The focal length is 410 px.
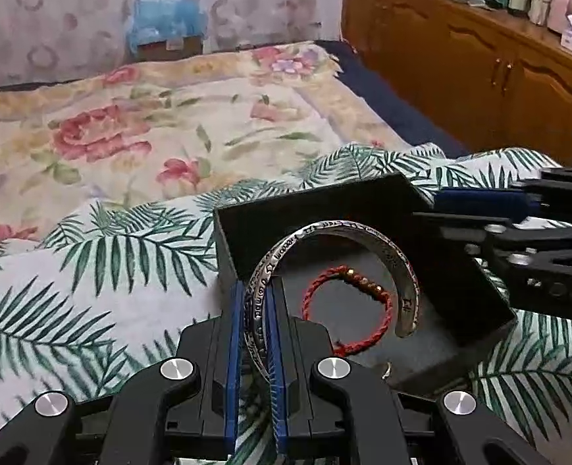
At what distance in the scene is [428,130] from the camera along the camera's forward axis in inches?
39.92

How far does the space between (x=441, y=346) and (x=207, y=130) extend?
2.767 feet

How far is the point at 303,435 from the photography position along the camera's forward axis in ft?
0.23

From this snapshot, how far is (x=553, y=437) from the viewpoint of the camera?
184 millimetres

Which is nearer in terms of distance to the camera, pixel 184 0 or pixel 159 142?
pixel 159 142

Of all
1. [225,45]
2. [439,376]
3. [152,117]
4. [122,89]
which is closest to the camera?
[439,376]

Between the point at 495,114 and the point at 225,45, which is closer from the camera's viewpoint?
the point at 495,114

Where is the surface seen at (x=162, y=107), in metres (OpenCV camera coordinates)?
(-0.334, -0.337, 1.029)

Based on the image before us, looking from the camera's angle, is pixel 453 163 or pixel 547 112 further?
pixel 547 112

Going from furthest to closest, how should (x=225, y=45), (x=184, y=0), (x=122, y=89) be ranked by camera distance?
(x=225, y=45)
(x=184, y=0)
(x=122, y=89)

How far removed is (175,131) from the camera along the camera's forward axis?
3.091 ft

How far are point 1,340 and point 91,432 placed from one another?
0.20m

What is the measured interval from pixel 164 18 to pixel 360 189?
1.82m

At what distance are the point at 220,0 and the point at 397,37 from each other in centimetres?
88.5

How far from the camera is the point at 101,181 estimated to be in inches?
30.77

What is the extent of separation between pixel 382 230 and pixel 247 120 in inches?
31.15

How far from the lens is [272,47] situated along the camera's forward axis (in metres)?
1.36

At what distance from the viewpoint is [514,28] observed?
3.726ft

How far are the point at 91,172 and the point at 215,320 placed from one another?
32.31 inches

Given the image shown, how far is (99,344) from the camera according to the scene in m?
0.22

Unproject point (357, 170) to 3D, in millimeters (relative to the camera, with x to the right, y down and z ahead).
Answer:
(114, -97, 632)

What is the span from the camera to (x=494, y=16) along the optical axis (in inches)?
48.32

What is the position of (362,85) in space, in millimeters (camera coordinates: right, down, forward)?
(245, -453, 1192)
